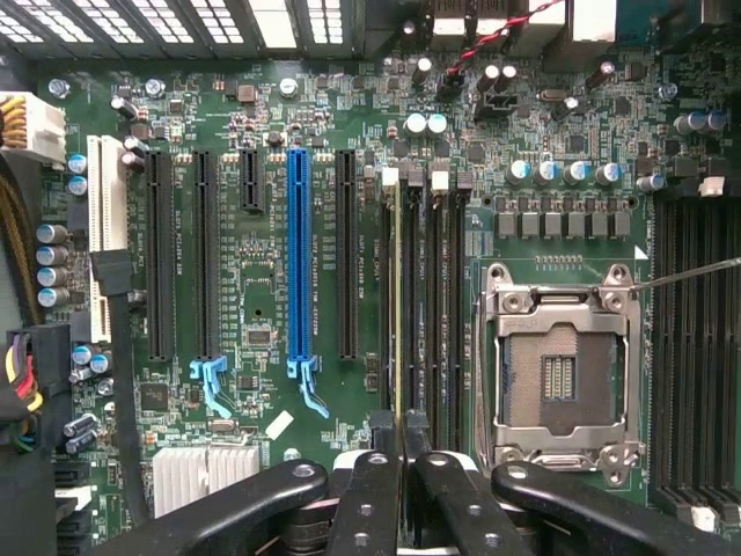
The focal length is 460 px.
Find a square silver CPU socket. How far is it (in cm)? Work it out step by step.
Pixel: (563, 372)
Endpoints: (483, 374), (639, 375)
Size in the image = √((639 − 483)² + (375 − 374)²) = 156 px
Real size ≈ 7.3 cm
Distance from the camera = focal length × real size ÷ size in the image = 460 × 7.3 ÷ 156 = 21.5 cm
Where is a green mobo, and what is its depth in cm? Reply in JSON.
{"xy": [262, 278], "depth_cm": 20.7}
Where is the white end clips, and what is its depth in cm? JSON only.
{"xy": [389, 177], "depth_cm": 18.8}
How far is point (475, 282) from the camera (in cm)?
20.9
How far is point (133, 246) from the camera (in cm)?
20.5
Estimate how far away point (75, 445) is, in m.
0.197
